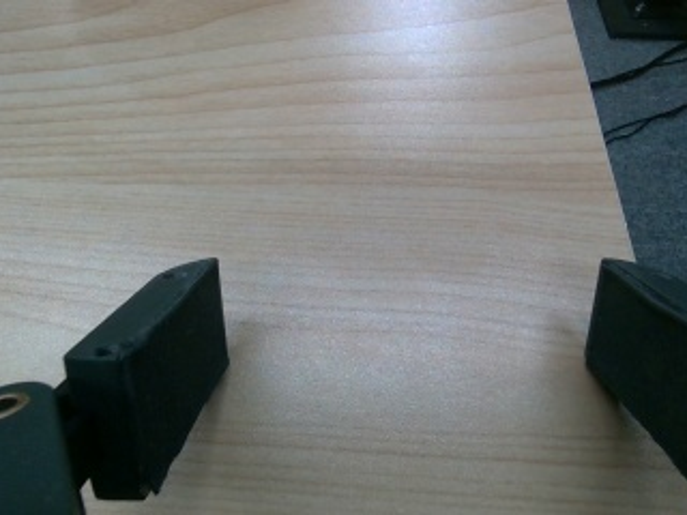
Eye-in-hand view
sensor-to-spot at 136,108 distance: 5.6 inches.
the spot at 230,209 camera range: 4.8 inches.
the spot at 612,488 depth (from camera): 3.4 inches.
farther from camera (the spot at 1,445 vs the spot at 200,162): The spot at 200,162.
depth at the spot at 473,395: 3.8 inches.
the spot at 230,209 to the spot at 473,395 straight line: 2.9 inches.
